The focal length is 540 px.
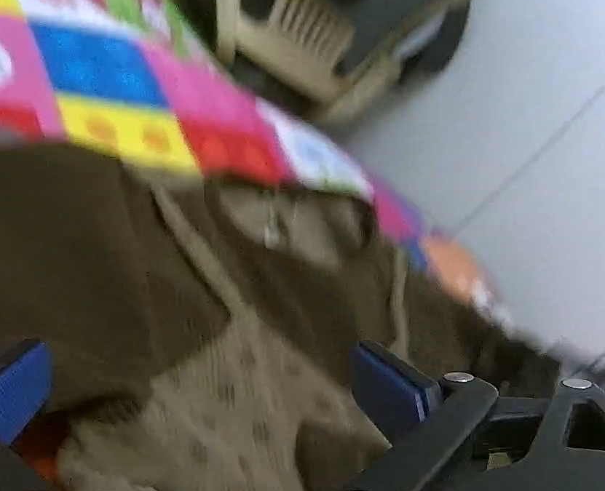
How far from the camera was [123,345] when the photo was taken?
209mm

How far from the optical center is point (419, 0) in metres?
1.048

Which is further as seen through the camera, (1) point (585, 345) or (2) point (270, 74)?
(2) point (270, 74)

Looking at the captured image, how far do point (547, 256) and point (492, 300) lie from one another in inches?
12.49

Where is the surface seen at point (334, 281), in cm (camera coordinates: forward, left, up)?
(32.2, -1.9, -2.1)

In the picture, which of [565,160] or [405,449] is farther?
[565,160]

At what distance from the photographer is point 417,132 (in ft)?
3.899

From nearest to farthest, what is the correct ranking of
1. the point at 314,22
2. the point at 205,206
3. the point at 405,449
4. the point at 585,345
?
the point at 405,449 → the point at 205,206 → the point at 585,345 → the point at 314,22

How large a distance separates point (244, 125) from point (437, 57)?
85.1 centimetres

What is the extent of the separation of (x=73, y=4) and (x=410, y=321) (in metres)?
0.374

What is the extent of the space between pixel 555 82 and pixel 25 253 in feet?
3.319

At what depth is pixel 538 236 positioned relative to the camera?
914 millimetres

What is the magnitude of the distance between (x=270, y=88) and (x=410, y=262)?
0.746 meters

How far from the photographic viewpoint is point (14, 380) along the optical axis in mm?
105

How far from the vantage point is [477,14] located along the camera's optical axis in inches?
44.36

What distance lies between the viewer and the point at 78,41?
0.356 m

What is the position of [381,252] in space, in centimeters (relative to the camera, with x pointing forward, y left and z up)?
(40.3, -5.9, -0.5)

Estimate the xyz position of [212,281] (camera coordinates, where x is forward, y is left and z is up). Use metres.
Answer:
(0.267, 0.044, -0.018)

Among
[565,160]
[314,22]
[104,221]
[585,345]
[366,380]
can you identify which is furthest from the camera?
[314,22]

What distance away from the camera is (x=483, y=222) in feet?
3.305

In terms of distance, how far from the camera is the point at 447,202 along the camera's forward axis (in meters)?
1.082

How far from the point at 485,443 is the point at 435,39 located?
3.862ft

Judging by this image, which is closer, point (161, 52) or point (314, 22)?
point (161, 52)
